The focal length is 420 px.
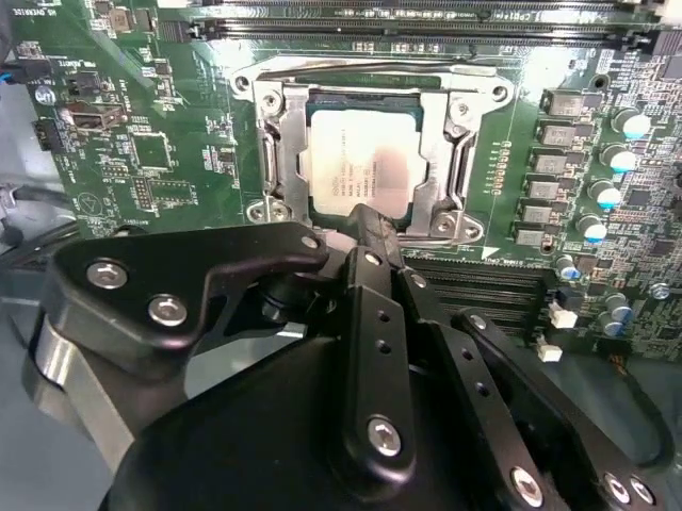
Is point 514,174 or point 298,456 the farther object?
point 514,174

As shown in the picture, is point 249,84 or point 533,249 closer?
point 249,84

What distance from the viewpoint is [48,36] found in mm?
164

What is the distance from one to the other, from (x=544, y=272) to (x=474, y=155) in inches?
2.44

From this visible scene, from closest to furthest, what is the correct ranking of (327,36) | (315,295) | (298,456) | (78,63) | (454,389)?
(298,456)
(454,389)
(315,295)
(327,36)
(78,63)

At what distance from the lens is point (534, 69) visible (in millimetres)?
143

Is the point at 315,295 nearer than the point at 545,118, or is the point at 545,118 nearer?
the point at 315,295

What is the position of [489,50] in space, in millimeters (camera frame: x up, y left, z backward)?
(69, -51, -142)

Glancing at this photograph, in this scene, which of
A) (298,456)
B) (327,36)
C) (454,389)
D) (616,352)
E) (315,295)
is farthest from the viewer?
(616,352)

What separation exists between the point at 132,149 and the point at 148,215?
0.03 metres

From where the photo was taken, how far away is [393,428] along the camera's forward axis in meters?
0.07

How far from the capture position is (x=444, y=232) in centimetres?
17.5

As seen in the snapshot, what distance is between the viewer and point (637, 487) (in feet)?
0.26

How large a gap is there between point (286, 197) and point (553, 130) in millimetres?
104

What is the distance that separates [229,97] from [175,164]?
42 mm

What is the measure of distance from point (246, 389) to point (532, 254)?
151mm

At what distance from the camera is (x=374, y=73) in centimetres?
15.0

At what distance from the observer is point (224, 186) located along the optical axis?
0.19 meters

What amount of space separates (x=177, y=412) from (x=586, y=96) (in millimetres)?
158

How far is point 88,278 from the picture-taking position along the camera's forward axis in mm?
68

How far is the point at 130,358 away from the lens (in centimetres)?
6.6

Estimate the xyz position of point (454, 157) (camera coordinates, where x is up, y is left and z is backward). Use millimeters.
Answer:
(37, -44, -160)

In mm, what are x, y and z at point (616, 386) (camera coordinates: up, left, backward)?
(-61, -126, -190)
